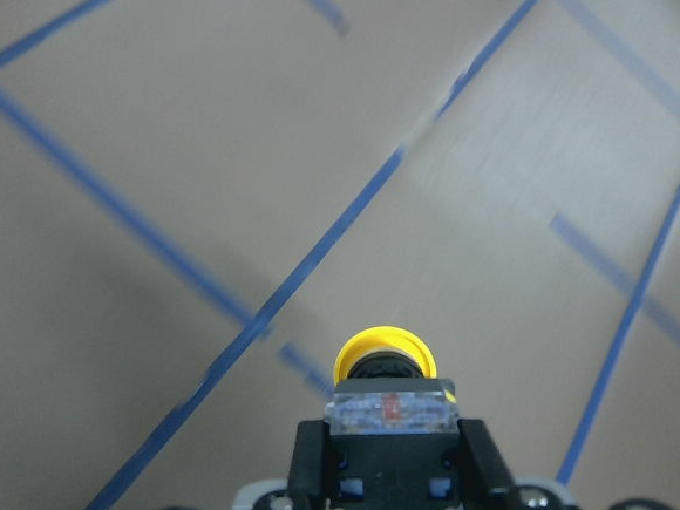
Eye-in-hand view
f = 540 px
Question: The point at (365, 195) and the point at (663, 8): which of them is farther from the lens?
Answer: point at (663, 8)

Question: Can you tell how far the point at (358, 494) is from the camera? Report lengths in centimeters. Leave out the unit.
Answer: 14.2

Question: From this vantage point, how far off is the point at (548, 429)? Report lengths in centimeters. Leave out the unit.
Answer: 40.0

Question: How far from the point at (39, 263) is the point at (358, 494)? Report lengths in centimeters. Leave out the unit.
Answer: 26.1

